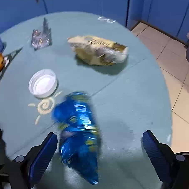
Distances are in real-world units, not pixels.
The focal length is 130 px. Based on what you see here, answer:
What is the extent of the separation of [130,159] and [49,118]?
0.101m

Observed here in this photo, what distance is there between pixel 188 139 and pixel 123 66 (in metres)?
0.800

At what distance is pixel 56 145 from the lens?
10.9 centimetres

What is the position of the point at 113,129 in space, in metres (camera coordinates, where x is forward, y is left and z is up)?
(0.130, -0.020, -0.036)

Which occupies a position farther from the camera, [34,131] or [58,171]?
[34,131]

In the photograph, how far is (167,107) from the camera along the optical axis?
13.7 centimetres

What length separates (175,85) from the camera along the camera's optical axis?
831mm

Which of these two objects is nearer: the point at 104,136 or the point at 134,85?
the point at 104,136

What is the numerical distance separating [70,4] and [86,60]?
534 millimetres

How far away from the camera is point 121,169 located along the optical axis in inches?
4.27

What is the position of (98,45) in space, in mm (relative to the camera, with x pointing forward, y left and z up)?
(147, -4, 60)

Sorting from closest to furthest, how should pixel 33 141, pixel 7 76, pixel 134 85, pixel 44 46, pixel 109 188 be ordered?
pixel 109 188 → pixel 33 141 → pixel 134 85 → pixel 7 76 → pixel 44 46

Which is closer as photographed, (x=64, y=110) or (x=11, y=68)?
(x=64, y=110)

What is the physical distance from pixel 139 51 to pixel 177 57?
108.6 centimetres

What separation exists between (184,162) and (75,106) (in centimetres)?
10.1

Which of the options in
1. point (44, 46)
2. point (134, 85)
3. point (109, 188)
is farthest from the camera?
point (44, 46)

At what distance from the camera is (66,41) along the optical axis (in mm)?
215

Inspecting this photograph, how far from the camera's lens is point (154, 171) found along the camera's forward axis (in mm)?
103

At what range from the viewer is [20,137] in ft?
0.435

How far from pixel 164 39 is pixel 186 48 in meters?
0.275

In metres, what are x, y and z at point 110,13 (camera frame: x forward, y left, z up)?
(0.790, -0.111, 0.588)

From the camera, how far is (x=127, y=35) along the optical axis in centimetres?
21.3

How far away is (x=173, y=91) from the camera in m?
0.805
